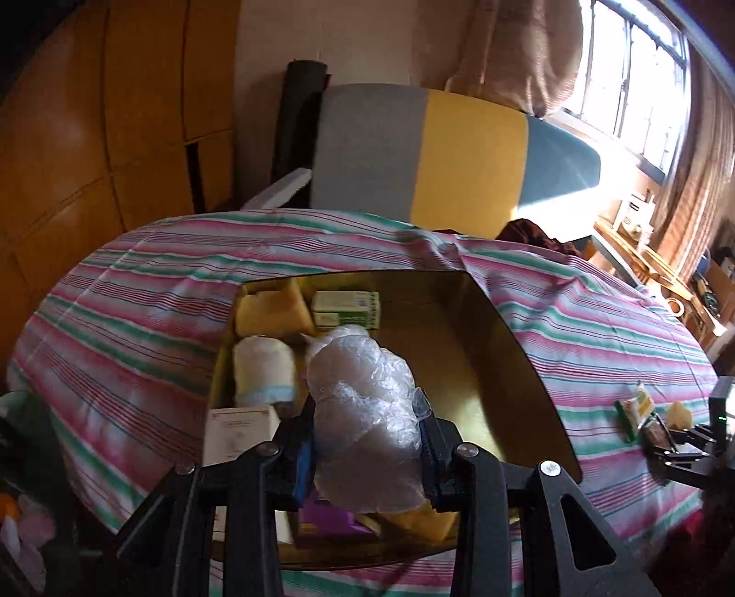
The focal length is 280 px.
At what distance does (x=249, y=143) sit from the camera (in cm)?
108.2

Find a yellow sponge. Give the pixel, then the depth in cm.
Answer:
(271, 312), 26.9 cm

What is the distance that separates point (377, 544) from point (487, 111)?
113.0 centimetres

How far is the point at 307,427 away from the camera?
0.089m

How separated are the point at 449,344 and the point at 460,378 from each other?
1.89 inches

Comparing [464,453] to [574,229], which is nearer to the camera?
[464,453]

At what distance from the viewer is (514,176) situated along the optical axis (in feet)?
2.622

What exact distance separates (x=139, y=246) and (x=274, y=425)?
1.850 feet

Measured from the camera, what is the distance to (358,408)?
8.8cm

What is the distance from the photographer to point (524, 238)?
25.20 inches

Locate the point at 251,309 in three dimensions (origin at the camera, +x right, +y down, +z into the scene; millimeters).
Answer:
(-117, -13, 273)

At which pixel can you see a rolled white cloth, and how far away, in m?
(264, 368), 0.224 m

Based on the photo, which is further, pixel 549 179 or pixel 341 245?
pixel 549 179

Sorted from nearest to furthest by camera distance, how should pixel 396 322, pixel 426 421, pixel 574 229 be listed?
pixel 426 421 → pixel 396 322 → pixel 574 229

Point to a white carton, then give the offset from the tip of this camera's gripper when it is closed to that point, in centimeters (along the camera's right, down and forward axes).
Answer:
[239,432], offset (-8.5, 4.0, 3.7)

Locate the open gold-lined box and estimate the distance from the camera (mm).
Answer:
[483, 349], 306 mm

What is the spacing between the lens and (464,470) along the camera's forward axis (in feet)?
0.230

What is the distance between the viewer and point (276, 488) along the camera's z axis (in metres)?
0.064

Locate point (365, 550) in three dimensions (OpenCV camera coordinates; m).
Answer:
(0.000, 0.159, 0.148)

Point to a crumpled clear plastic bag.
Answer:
[363,381]

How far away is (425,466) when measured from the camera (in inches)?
3.11

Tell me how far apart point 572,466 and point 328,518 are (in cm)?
18.9

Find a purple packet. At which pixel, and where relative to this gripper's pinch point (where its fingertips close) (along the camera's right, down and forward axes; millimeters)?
(326, 519), offset (-24, 90, 15)
